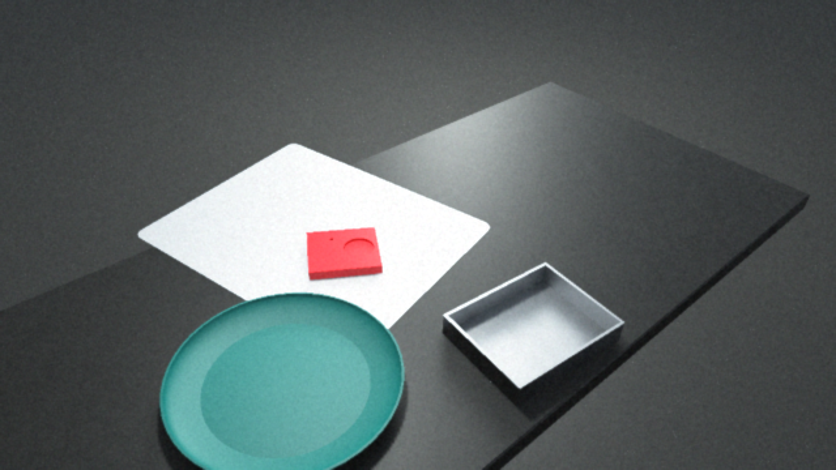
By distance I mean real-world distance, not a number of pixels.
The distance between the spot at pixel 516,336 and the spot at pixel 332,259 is 0.255 meters.
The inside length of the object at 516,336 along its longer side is 0.156 meters.
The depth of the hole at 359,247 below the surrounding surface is 0.004 meters.
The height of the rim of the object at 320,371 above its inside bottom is 0.017 meters.
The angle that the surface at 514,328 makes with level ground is 0 degrees.
